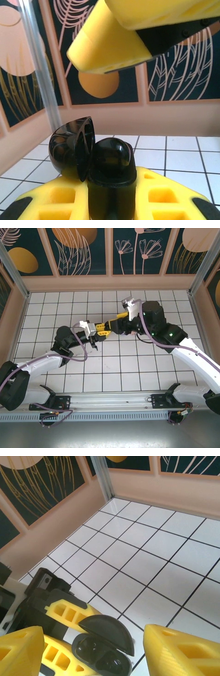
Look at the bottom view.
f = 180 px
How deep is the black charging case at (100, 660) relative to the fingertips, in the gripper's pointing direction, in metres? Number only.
0.02

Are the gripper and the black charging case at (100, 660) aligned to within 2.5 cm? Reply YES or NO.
NO

